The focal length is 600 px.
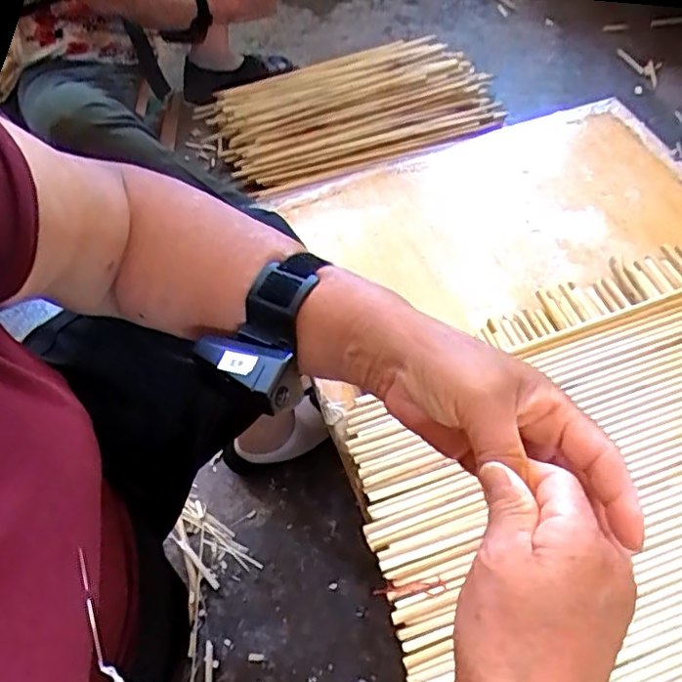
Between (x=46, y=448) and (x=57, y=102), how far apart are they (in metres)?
0.571

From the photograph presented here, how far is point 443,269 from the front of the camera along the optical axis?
0.709 m

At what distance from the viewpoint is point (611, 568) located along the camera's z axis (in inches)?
9.50

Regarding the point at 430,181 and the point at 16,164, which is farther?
the point at 430,181

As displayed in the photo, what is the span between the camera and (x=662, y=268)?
0.684 metres

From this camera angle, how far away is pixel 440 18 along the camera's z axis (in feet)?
4.026

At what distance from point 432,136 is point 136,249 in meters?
0.961

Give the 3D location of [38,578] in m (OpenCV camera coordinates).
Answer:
(-0.138, 0.109, 0.276)

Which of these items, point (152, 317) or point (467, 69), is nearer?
point (152, 317)

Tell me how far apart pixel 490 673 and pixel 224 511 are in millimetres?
635

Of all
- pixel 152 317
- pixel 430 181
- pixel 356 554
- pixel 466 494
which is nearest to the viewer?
pixel 152 317

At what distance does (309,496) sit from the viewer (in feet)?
2.681

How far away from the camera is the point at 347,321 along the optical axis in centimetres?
33.8

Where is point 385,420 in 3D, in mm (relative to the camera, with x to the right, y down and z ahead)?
(42, 76, 574)

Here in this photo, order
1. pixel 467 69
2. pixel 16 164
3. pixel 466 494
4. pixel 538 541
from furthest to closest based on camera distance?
pixel 467 69, pixel 466 494, pixel 16 164, pixel 538 541

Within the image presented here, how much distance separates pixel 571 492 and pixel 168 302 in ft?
0.851

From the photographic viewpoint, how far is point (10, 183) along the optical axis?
0.286m

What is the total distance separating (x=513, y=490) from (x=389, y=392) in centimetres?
8.8

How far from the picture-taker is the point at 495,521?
0.883ft

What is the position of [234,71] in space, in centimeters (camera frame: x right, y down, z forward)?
(-20.7, -52.2, 117.1)

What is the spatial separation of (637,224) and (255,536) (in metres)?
0.624

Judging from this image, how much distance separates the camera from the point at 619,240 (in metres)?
0.736

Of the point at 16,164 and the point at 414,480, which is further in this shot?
the point at 414,480
